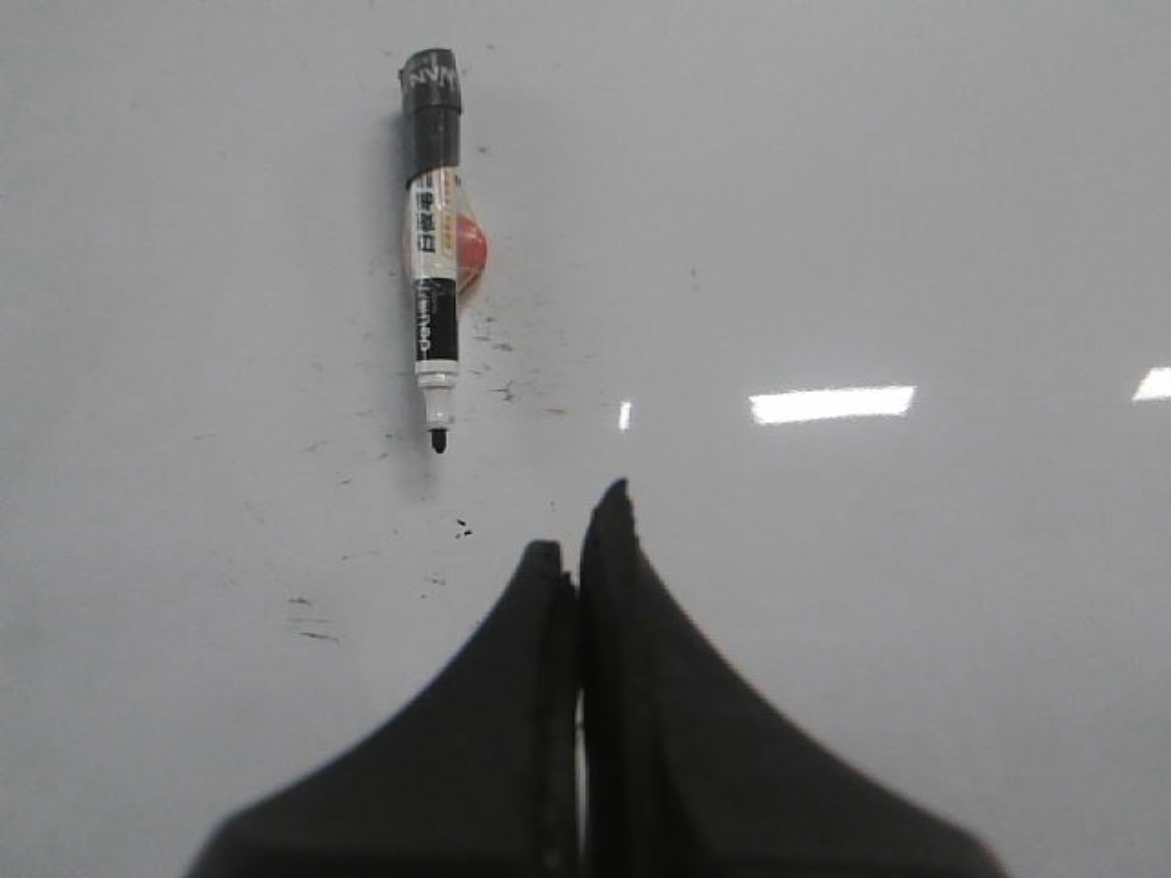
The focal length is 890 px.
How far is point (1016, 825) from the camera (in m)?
0.312
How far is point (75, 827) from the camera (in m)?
0.307
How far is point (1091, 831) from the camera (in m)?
0.311
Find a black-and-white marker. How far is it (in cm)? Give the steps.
Position in the image: (434, 240)
Edges: (428, 50), (441, 450)
Apparent size = √((441 - 428)² + (450 - 50)²) = 400 px
True size ≈ 13.8 cm
Depth = focal length × true size / apparent size = 890 × 13.8 / 400 = 30.7 cm
